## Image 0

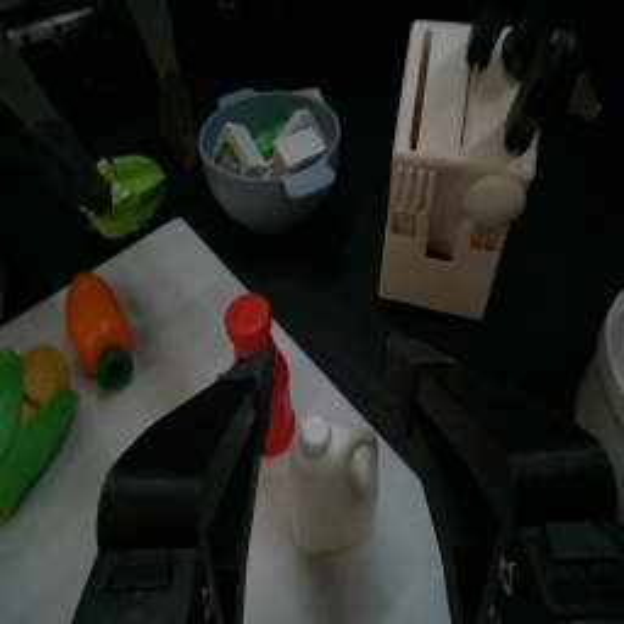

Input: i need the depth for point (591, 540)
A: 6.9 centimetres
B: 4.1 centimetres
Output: A
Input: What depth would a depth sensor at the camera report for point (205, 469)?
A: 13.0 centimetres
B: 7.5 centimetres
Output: B
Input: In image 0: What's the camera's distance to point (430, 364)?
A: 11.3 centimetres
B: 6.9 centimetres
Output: A
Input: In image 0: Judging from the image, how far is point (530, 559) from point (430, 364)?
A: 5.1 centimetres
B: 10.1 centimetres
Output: A
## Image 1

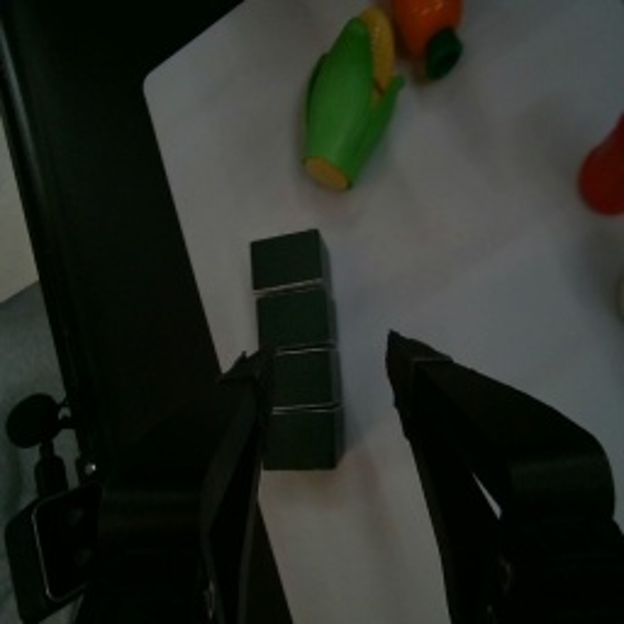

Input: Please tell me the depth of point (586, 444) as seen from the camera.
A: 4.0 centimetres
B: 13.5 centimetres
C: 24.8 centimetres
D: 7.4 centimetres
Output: D
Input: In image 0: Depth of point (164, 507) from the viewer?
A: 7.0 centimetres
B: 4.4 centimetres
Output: A
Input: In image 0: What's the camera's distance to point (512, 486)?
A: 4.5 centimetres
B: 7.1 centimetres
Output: B
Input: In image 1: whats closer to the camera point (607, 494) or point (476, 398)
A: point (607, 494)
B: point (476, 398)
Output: A
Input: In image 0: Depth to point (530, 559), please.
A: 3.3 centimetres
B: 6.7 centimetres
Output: B
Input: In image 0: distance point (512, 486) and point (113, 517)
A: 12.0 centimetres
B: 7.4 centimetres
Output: B
